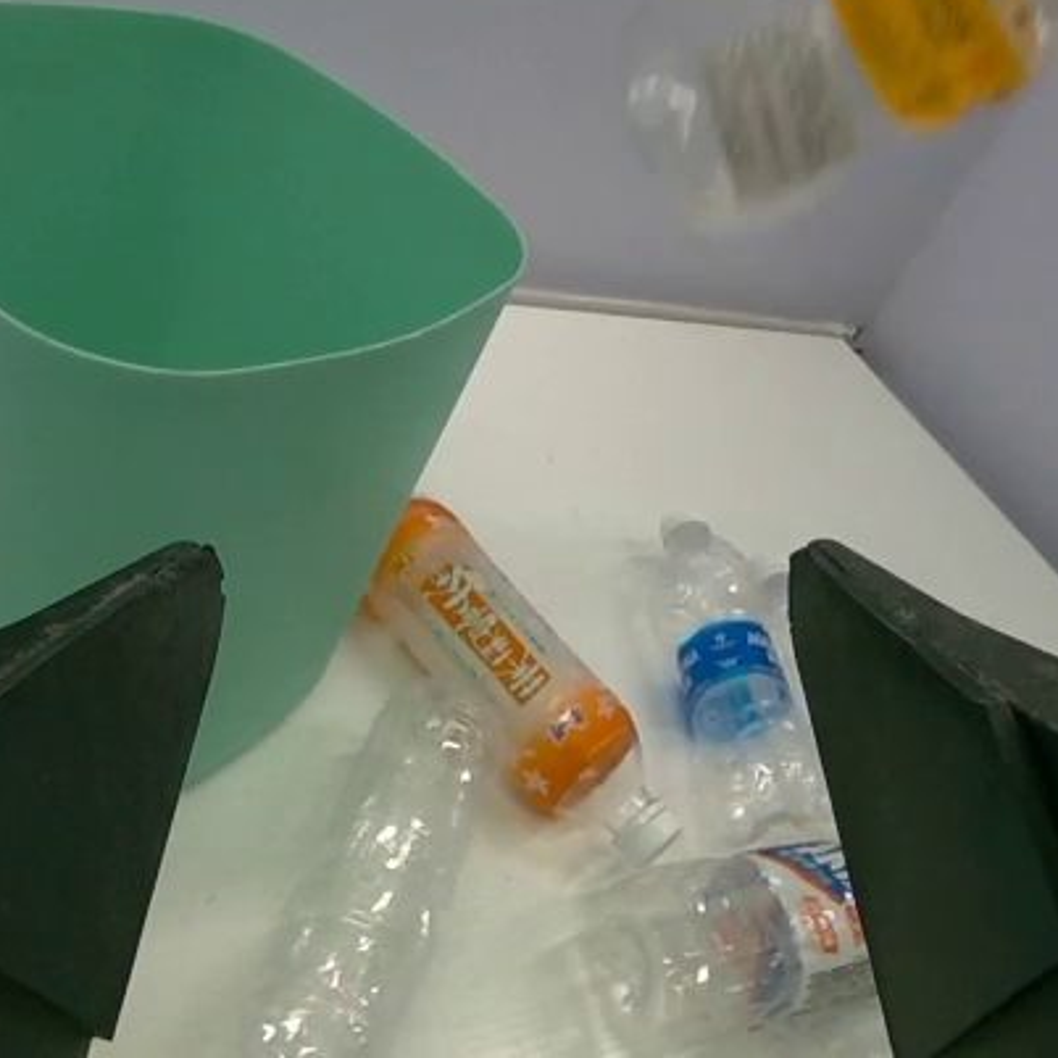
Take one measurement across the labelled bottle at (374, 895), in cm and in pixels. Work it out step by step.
Actual size ~ 5.4 cm
Endpoints: (315, 865), (435, 927)
Apparent size = sqrt((435 - 315)**2 + (927 - 865)**2) = 135 px
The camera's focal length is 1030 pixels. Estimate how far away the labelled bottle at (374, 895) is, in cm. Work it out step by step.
Depth = focal length * actual size / apparent size = 1030 * 5.4 / 135 = 41.2 cm
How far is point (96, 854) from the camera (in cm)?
10.9
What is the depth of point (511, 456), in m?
0.715
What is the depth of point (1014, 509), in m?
0.984
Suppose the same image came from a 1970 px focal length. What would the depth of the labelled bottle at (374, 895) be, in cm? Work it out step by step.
Depth = focal length * actual size / apparent size = 1970 * 5.4 / 135 = 78.8 cm
